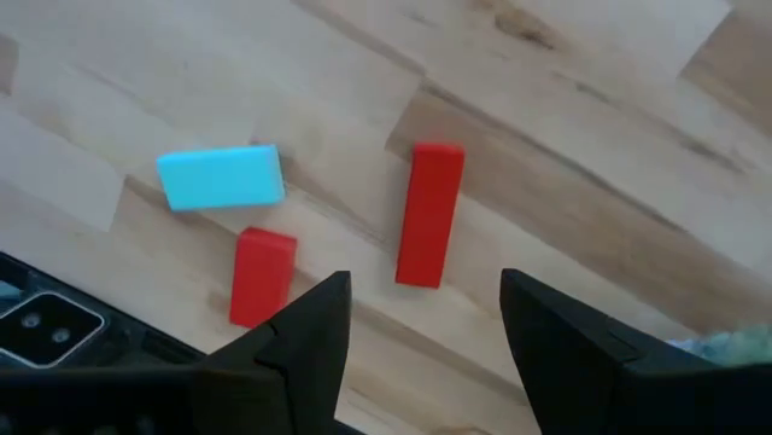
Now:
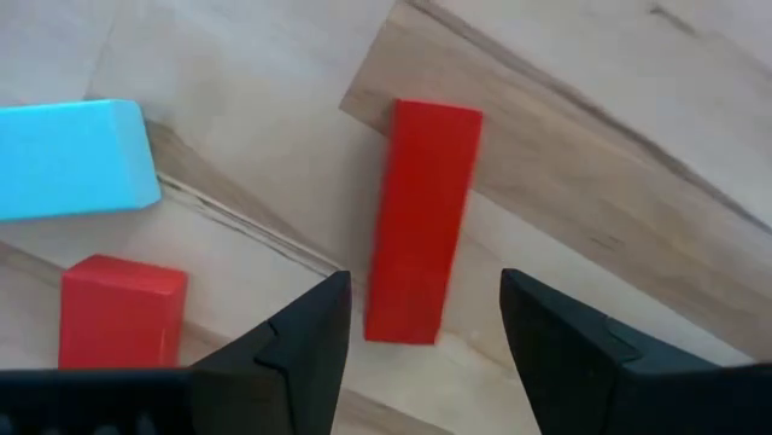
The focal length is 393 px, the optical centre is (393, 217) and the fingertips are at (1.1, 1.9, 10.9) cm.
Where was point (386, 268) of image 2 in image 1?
[409, 240]
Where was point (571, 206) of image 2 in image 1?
[531, 207]
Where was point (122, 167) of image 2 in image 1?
[269, 181]
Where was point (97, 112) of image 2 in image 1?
[253, 153]
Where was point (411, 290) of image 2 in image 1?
[423, 254]
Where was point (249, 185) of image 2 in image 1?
[333, 190]
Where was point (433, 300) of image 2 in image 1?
[437, 261]
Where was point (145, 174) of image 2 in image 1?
[277, 185]
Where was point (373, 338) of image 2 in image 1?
[400, 282]
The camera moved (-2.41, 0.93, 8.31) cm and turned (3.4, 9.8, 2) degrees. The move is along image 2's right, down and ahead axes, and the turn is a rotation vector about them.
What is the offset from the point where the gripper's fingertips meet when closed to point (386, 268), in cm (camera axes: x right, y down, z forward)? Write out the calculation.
In image 1: (409, 240)
Lens distortion: small
Corrected for the turn = (409, 240) rotated by (-3.4, -9.8, -2) degrees = (343, 264)
Parallax in x = 343 − 386 = -43 px
Pixels from centre = 343 − 393 = -50 px
Depth = (focal length × move right − pixels from centre × move ahead) ÷ parallax = (393 × (-2.41) − (-50) × 8.31) ÷ (-43) = (-947.13 − (-415.5)) ÷ (-43) = -531.63 ÷ (-43) = 12.4 cm
Right of the camera = (x − centre x) × depth ÷ focal length = (386 − 393) × 12.4 ÷ 393 = -0.2 cm
Down from the camera = (y − centre y) × depth ÷ focal length = (268 − 217) × 12.4 ÷ 393 = 1.6 cm
Offset = (right, down, depth) − fingertips = (-0.2, 1.6, 12.4) − (1.1, 1.9, 10.9) = (-1.3, -0.3, 1.5) cm
If I closed now, would that point be between the fingertips? maybe
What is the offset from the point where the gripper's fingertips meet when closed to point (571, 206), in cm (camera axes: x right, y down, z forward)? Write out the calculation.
In image 1: (531, 207)
Lens distortion: small
Corrected for the turn = (531, 207) rotated by (-3.4, -9.8, -2) degrees = (459, 227)
Parallax in x = 459 − 571 = -112 px
Pixels from centre = 459 − 393 = 66 px
Depth = (focal length × move right − pixels from centre × move ahead) ÷ parallax = (393 × (-2.41) − 66 × 8.31) ÷ (-112) = (-947.13 − 548.46) ÷ (-112) = -1495.59 ÷ (-112) = 13.4 cm
Right of the camera = (x − centre x) × depth ÷ focal length = (571 − 393) × 13.4 ÷ 393 = 6.1 cm
Down from the camera = (y − centre y) × depth ÷ focal length = (206 − 217) × 13.4 ÷ 393 = -0.4 cm
Offset = (right, down, depth) − fingertips = (6.1, -0.4, 13.4) − (1.1, 1.9, 10.9) = (5.0, -2.3, 2.5) cm
If I closed now, would that point be between the fingertips? no
